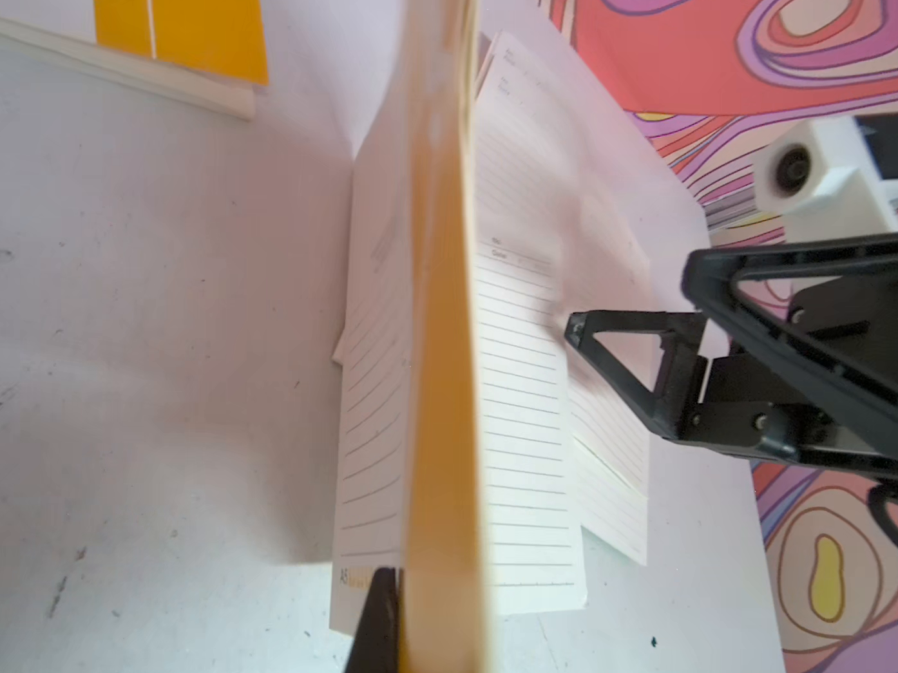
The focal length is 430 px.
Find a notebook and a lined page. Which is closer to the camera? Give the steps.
Notebook: at (135, 26), depth ≈ 16.8 cm
Lined page: at (526, 139), depth ≈ 35.3 cm
Depths: 16.8 < 35.3
Closer to the camera: notebook
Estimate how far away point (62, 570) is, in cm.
12.7
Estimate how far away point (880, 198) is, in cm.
17.9
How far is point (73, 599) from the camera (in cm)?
12.7
